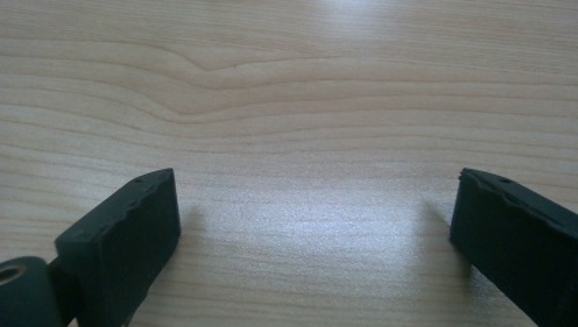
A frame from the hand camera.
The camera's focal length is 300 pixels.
> the depth at the tabletop at (x=286, y=102)?
approx. 12.3 centimetres
> For this image, determine the depth of the surface at (x=308, y=134).
approx. 11.6 centimetres
> Estimate depth: the surface at (x=408, y=154).
approx. 11.2 centimetres
> Which has the lower depth value, the surface at (x=165, y=115) or the surface at (x=96, y=243)?
the surface at (x=96, y=243)
> Find the distance between the surface at (x=502, y=87) and the camera.
approx. 12.7 centimetres
> How far do you reckon the surface at (x=235, y=134) is from the tabletop at (x=286, y=102)?
approx. 2.5 centimetres
> Using depth, how far is the surface at (x=502, y=87) from the surface at (x=96, y=243)?
approx. 15.5 centimetres
> Say how far the surface at (x=308, y=134) is from the surface at (x=165, y=115).
approx. 5.9 centimetres
